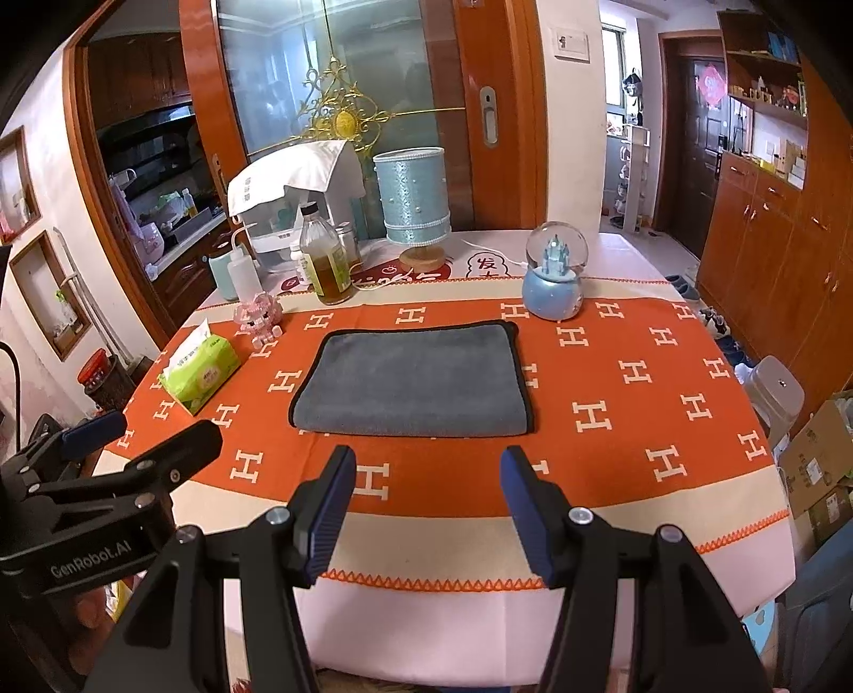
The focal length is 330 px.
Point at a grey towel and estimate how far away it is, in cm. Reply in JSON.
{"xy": [454, 381], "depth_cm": 41.1}
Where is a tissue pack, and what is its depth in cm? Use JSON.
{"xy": [206, 359], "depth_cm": 43.9}
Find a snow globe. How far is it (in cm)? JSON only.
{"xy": [558, 251], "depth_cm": 43.6}
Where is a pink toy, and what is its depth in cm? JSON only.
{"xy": [259, 319], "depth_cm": 51.7}
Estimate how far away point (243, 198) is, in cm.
59.3
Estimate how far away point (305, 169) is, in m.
0.56
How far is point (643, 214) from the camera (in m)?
2.39
